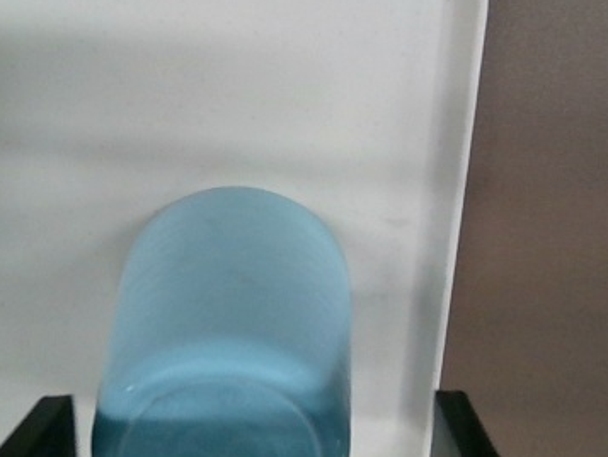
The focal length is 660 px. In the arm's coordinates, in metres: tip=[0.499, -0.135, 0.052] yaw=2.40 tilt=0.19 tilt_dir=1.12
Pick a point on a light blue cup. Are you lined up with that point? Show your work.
Light blue cup: at (222, 413)
Where the gripper would land: (256, 410)
Offset right in the image ~ -0.006 m
Offset up in the image ~ 0.019 m
Image right, in the arm's axes = (cos(yaw), sin(yaw)) = (cos(2.40), sin(2.40)) = (-0.737, 0.675)
Image up, in the arm's axes = (-sin(yaw), cos(yaw)) = (-0.675, -0.737)
Move = offset right * image right + offset up * image up = -0.006 * (-0.737, 0.675) + 0.019 * (-0.675, -0.737) = (-0.008, -0.018) m
Goal = tip + move = (0.499, -0.135) + (-0.008, -0.018) = (0.491, -0.153) m
Distance to move = sqrt((-0.008)**2 + (-0.018)**2) = 0.01970 m
Lined up (within 0.02 m)? 0.01970 < 0.02, so yes
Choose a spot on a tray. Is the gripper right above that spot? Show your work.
Tray: at (38, 46)
Where the gripper would land: (256, 410)
Offset right in the image ~ -0.062 m
Offset up in the image ~ 0.086 m
Image right, in the arm's axes = (cos(yaw), sin(yaw)) = (cos(2.40), sin(2.40)) = (-0.737, 0.675)
Image up, in the arm's axes = (-sin(yaw), cos(yaw)) = (-0.675, -0.737)
Move = offset right * image right + offset up * image up = -0.062 * (-0.737, 0.675) + 0.086 * (-0.675, -0.737) = (-0.012, -0.105) m
Goal = tip + move = (0.499, -0.135) + (-0.012, -0.105) = (0.487, -0.240) m
Distance to move = sqrt((-0.012)**2 + (-0.105)**2) = 0.106 m
Lined up (within 0.02 m)? 0.106 >= 0.02, so no
